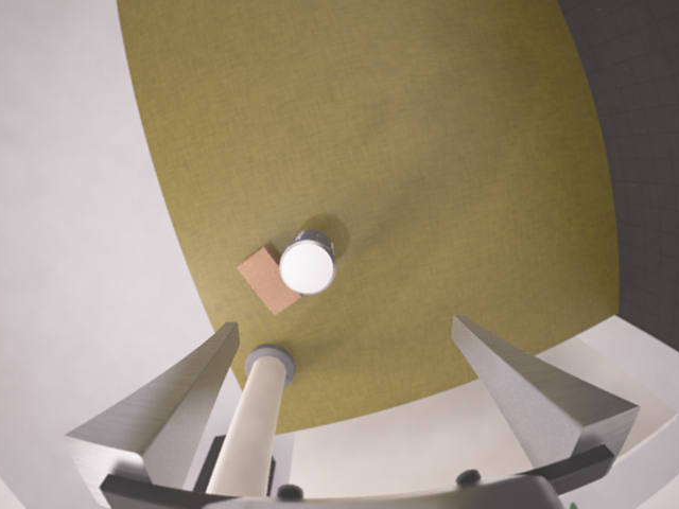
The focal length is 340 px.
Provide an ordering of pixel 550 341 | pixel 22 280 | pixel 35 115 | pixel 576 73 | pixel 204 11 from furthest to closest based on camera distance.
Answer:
pixel 22 280
pixel 35 115
pixel 550 341
pixel 576 73
pixel 204 11

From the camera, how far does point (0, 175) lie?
1.341 metres

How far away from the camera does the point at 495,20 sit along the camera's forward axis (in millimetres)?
476

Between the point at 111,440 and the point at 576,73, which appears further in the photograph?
the point at 576,73

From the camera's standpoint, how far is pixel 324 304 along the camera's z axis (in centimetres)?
57.2

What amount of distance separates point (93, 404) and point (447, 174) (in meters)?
2.364

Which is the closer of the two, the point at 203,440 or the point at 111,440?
the point at 111,440

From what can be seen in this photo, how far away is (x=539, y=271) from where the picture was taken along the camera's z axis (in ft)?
1.888

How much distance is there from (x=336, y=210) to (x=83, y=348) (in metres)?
1.939

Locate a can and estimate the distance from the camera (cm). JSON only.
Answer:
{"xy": [309, 262], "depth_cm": 44.3}

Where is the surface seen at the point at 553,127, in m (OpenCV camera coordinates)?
(0.395, -0.230, 0.520)

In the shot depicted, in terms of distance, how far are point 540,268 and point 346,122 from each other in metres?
0.439

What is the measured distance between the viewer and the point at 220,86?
19.27 inches

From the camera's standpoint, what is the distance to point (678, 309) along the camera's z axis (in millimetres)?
413

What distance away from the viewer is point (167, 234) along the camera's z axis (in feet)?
4.830

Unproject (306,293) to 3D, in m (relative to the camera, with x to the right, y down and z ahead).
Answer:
(-0.044, 0.051, 0.453)

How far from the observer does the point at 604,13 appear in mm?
369

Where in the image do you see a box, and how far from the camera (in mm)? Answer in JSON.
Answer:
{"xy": [267, 280], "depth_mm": 527}

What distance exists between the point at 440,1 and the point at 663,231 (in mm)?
568
